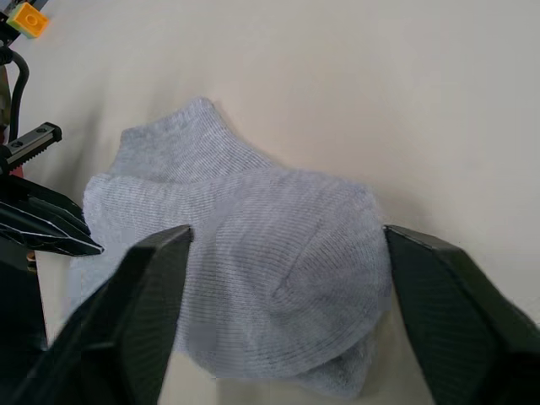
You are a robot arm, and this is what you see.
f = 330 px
[INFO] the cloth at pixel 278,278 depth (from camera): 9.0 centimeters
[INFO] the spot at pixel 464,294 depth (from camera): 6.3 centimeters
[INFO] the spot at pixel 166,340 depth (from camera): 7.7 centimeters
[INFO] the spot at pixel 216,326 depth (from camera): 10.1 centimeters
[INFO] the spot at pixel 100,94 depth (from camera): 29.4 centimeters
[INFO] the spot at pixel 53,183 depth (from camera): 28.0 centimeters
